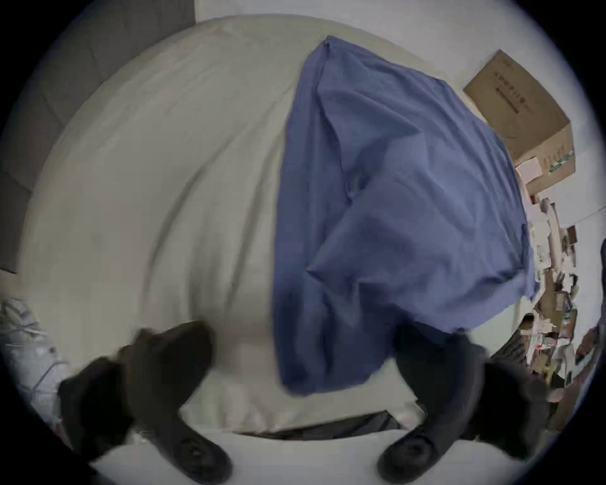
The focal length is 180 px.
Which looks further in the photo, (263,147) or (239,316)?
(263,147)

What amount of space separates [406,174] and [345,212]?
6.0cm

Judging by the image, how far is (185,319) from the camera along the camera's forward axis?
3.13 inches

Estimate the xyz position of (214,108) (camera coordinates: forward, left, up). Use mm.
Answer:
(109, 73, 111)

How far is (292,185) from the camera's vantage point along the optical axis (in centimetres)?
9.7

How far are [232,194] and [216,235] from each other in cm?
2.6

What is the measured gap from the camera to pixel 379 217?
0.311 feet

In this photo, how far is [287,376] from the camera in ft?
0.275

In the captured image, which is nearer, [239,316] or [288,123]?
[239,316]

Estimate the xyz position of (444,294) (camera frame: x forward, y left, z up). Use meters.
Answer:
(0.097, -0.099, -0.036)

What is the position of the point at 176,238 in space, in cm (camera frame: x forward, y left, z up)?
(8.9, 7.4, 0.3)

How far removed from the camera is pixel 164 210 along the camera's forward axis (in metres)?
0.088

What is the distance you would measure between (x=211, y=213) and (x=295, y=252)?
0.054 m

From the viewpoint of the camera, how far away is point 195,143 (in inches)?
3.91

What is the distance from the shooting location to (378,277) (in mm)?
91

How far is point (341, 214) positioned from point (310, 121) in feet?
0.244

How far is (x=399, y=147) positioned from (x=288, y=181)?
0.307ft

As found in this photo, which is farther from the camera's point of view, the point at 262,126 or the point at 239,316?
the point at 262,126

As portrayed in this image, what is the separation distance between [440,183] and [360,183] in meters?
0.075

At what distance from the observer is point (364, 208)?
0.317 ft

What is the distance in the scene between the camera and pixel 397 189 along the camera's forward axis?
10.3 cm
